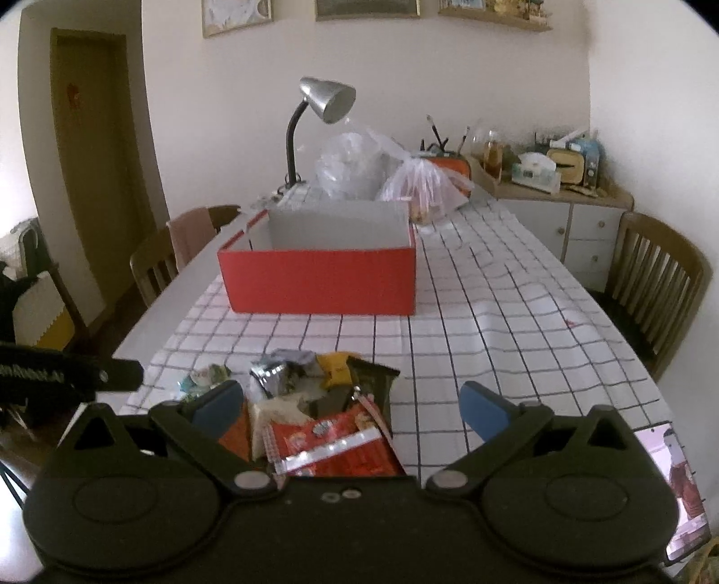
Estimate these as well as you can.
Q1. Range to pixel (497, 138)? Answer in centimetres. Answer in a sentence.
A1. I'd estimate 93.0 cm.

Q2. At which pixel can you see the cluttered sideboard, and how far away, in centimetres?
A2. (552, 189), 91.8 cm

